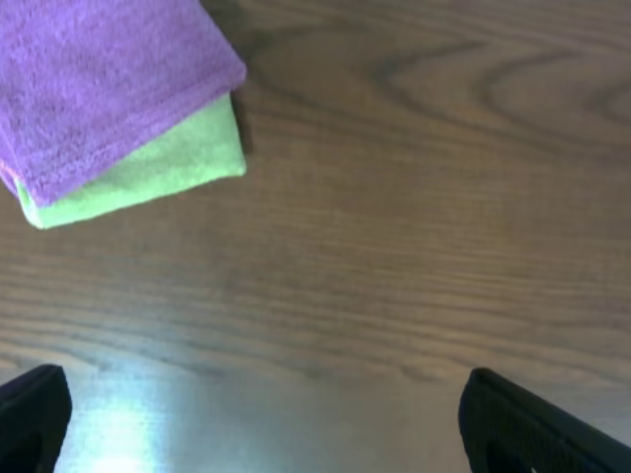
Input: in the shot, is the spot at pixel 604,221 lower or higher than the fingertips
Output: higher
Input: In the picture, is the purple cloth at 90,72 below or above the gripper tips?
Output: above
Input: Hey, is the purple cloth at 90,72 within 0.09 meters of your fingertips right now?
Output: no
